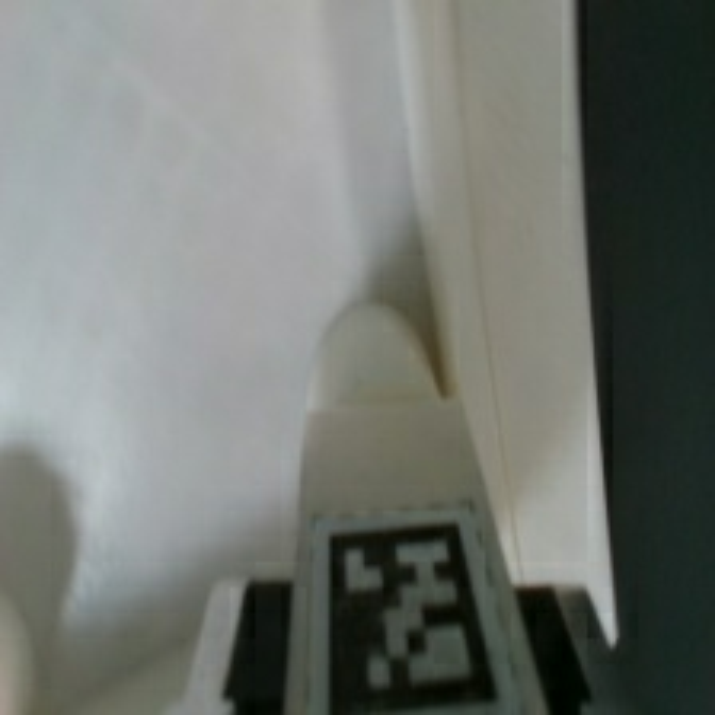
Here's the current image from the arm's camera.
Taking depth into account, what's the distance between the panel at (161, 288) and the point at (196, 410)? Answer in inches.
0.8 in
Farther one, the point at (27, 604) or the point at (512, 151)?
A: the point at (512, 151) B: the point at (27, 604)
B
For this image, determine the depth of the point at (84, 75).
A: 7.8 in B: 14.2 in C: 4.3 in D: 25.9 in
C
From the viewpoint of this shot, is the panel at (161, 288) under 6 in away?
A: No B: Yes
B
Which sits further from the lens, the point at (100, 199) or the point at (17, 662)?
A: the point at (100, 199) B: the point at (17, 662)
B
